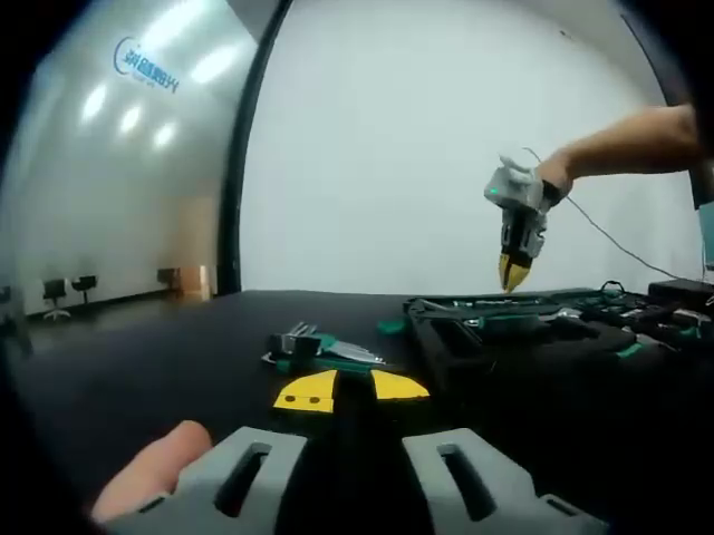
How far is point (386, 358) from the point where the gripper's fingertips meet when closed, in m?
0.118

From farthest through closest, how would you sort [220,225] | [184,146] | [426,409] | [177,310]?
[220,225]
[184,146]
[177,310]
[426,409]

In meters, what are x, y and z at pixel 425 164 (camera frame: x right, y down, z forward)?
(0.179, -0.288, 0.602)

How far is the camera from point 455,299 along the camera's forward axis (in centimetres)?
37.0

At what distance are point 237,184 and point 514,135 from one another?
908 mm

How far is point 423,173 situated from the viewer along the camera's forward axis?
0.604 m

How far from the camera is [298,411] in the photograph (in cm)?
7.6

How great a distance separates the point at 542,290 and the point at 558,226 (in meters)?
0.218

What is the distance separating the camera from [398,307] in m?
0.466

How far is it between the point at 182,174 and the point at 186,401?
56.1cm

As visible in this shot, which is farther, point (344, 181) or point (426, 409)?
point (344, 181)

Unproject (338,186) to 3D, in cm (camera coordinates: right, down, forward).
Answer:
(-6.4, -22.4, 62.8)

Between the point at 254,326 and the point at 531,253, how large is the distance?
0.421 meters

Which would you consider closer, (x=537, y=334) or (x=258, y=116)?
(x=537, y=334)

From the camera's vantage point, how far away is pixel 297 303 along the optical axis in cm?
48.7

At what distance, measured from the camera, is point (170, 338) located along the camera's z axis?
0.749 feet

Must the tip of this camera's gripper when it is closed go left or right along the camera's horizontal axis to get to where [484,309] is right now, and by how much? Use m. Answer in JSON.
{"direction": "right", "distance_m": 0.171}

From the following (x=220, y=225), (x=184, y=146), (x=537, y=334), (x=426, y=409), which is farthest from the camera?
(x=220, y=225)

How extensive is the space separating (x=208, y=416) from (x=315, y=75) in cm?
92.0

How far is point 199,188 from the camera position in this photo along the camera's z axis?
50.9 centimetres

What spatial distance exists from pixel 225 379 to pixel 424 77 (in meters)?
0.900

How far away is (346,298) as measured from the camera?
570 mm

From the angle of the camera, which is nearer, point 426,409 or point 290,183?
point 426,409

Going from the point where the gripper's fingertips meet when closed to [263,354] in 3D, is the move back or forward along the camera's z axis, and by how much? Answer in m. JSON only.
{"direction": "forward", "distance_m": 0.101}

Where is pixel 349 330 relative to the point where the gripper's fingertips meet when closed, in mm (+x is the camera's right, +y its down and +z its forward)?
(-14, 37, 197)

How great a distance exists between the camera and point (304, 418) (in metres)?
0.072

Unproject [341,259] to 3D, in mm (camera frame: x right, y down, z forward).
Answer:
(-53, -22, 641)
